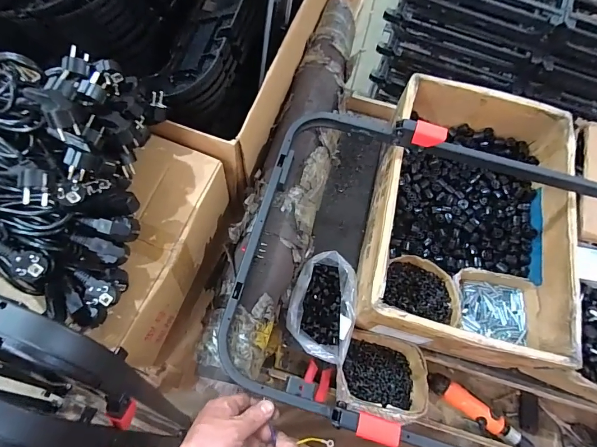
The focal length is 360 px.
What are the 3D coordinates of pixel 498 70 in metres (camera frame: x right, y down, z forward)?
(0.756, -0.580, 1.428)

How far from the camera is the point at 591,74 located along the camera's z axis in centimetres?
160.3

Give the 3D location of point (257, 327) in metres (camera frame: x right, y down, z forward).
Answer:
(-0.065, 0.163, 0.559)

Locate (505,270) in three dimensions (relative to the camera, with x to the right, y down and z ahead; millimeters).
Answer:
(422, 97, 763)

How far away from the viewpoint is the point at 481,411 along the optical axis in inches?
27.70

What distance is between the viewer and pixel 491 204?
32.67 inches

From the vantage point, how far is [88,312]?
17.15 inches

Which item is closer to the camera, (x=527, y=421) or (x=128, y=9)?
(x=128, y=9)

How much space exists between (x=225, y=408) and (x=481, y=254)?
60.8 cm

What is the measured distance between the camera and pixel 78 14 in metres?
0.53

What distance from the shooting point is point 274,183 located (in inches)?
23.99

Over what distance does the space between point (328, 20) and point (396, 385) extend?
2.542 feet

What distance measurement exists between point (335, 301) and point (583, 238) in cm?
53.0

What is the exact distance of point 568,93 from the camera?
1707mm

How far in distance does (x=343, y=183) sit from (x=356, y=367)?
0.42m

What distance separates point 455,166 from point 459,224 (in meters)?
0.14

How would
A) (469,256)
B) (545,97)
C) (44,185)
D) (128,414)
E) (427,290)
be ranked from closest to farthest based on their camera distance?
(44,185)
(128,414)
(427,290)
(469,256)
(545,97)

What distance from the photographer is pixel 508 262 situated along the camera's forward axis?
0.77 m

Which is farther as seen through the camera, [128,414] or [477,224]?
[477,224]

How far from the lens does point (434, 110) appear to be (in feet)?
2.75

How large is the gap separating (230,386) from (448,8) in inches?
54.85

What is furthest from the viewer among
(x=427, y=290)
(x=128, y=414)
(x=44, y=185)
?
(x=427, y=290)
